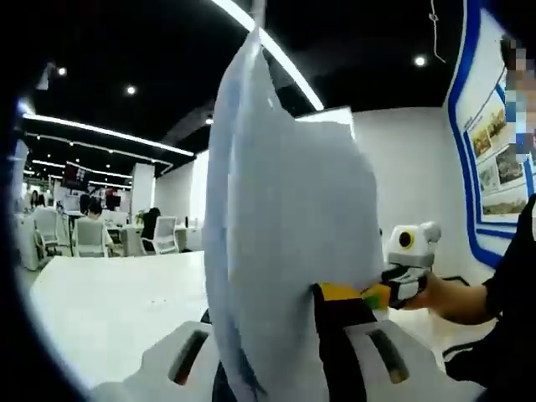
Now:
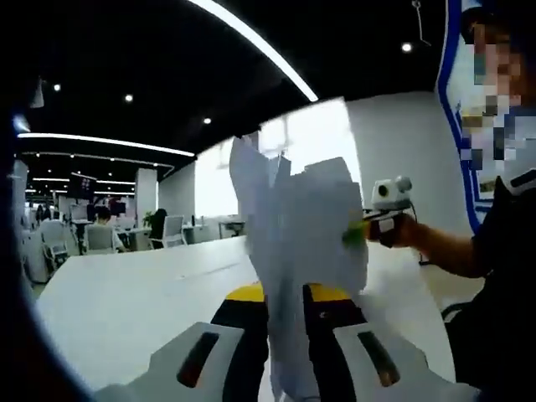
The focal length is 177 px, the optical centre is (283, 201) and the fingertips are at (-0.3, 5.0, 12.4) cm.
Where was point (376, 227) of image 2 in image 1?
[395, 293]
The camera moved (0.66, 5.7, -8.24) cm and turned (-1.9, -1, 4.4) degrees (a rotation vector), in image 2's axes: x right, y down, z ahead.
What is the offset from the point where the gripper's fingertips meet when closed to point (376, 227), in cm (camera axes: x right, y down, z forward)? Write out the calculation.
Match in image 1: (395, 293)
Lens distortion: too large to triangulate
Depth ≈ 30.4 cm
Right of the camera ≈ 17.8 cm
Down from the camera ≈ 4.9 cm
From the fingertips = (right, down, depth) − fingertips = (17.8, 4.9, 30.4) − (-0.3, 5.0, 12.4) = (18.1, -0.1, 18.0) cm
Between the fingers? no
